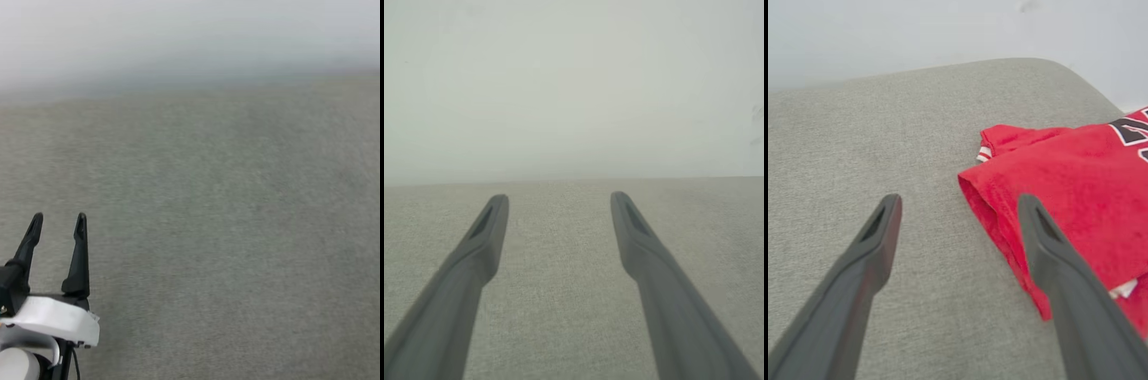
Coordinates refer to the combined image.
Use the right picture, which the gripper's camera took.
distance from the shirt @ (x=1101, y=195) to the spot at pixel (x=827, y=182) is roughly 22.0 centimetres
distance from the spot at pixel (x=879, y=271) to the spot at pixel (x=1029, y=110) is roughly 29.5 centimetres
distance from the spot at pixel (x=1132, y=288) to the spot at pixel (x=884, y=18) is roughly 57.5 centimetres
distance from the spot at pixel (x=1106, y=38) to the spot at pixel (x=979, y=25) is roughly 30.1 centimetres
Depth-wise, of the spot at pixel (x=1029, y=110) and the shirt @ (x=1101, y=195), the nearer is the shirt @ (x=1101, y=195).
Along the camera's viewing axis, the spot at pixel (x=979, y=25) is 57.7 centimetres out.
